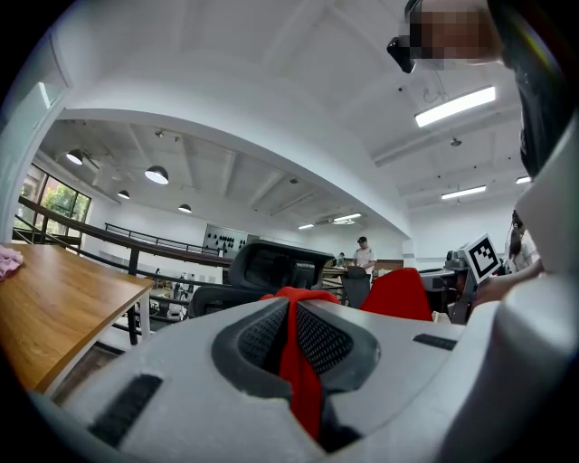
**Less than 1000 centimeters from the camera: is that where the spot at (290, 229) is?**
yes

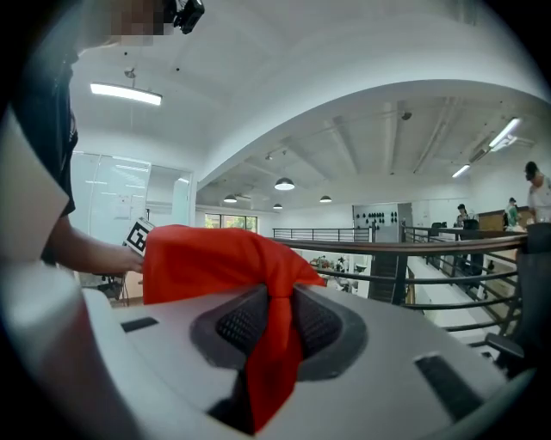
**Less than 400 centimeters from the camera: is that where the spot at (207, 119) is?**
yes

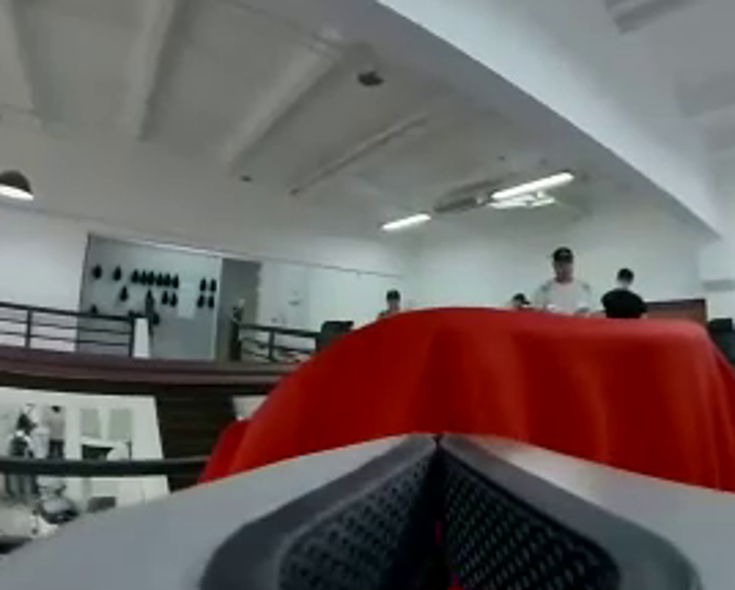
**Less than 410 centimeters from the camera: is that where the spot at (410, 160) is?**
no

